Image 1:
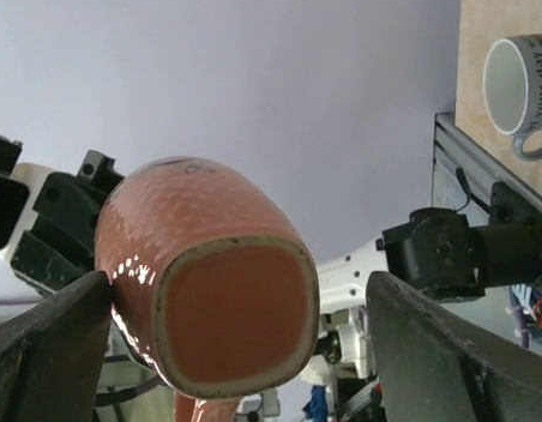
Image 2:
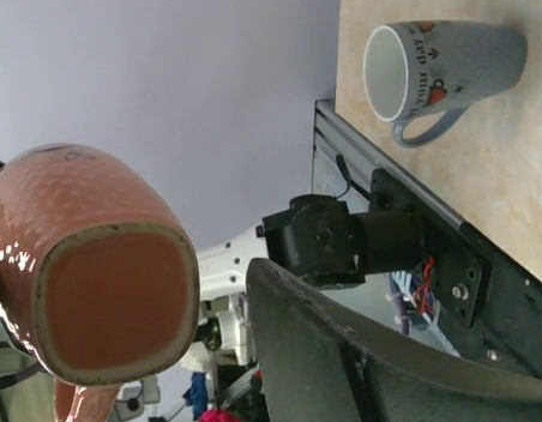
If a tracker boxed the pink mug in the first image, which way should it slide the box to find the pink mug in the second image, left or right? Left
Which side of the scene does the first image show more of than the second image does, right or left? Left
